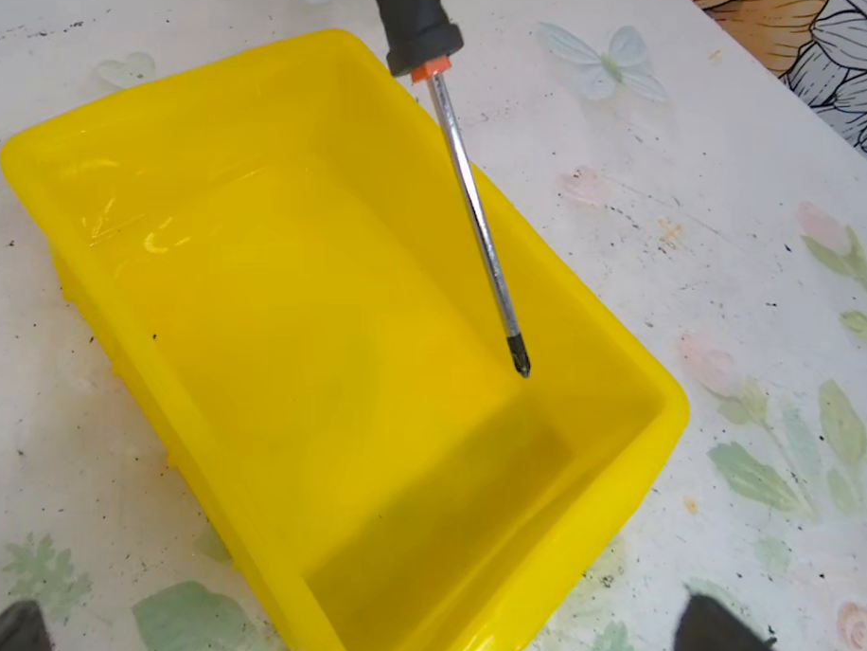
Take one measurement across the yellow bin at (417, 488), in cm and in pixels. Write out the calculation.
Physical span ≈ 24.8 cm
Edge pixels: (200, 68), (547, 617)
Apparent span = √((547 − 200)² + (617 − 68)²) = 649 px
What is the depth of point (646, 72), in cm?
52.4
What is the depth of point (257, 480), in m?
0.276
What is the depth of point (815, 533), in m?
0.336
